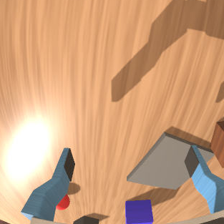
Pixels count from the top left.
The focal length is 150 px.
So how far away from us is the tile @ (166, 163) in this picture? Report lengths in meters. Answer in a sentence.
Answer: In camera coordinates, the tile @ (166, 163) has a depth of 0.163 meters.
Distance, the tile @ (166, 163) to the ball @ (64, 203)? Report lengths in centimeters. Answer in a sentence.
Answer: In the real scene, the tile @ (166, 163) and the ball @ (64, 203) are separated by 16.2 centimeters, point to point.
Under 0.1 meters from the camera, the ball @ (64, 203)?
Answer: no
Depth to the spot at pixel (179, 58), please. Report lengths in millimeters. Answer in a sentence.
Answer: From where the picture was taken, the spot at pixel (179, 58) is about 108 millimeters away.
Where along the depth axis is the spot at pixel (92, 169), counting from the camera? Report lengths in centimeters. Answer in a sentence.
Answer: The spot at pixel (92, 169) is at a depth of 18.1 centimeters.
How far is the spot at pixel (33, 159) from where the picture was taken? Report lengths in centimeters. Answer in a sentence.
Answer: The camera is separated from the spot at pixel (33, 159) by 17.7 centimeters.
